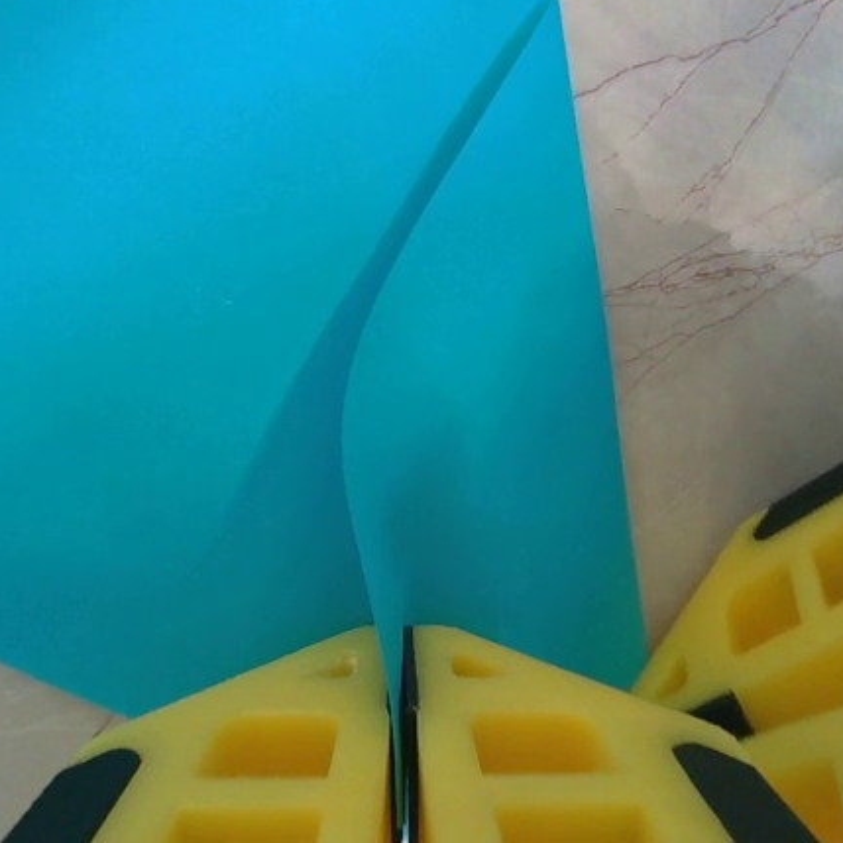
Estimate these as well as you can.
How far across, left or right, is the teal paper near (195, 346) from the jaws in cm?
2 left

Camera-to-teal paper near (195, 346) range in cm? Digits only.
8

From the gripper's perspective, how far above or below its aim is the teal paper near (195, 346) in cm?
4 up

